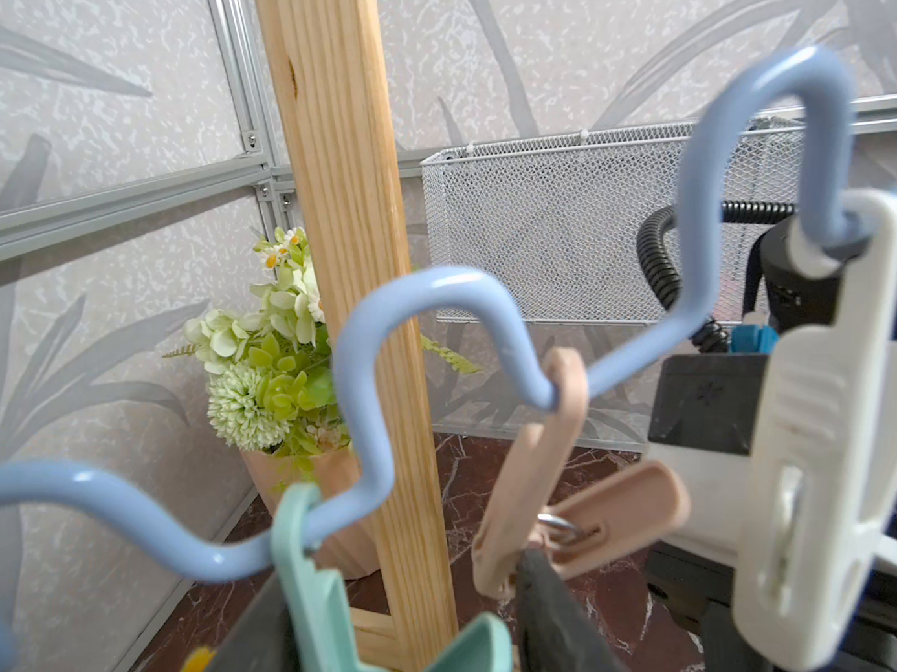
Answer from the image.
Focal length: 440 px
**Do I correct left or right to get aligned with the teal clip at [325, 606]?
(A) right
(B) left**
(B)

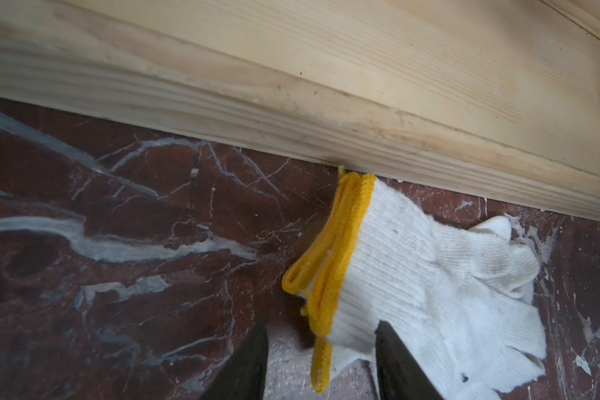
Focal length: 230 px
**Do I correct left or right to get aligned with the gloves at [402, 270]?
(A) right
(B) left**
(A)

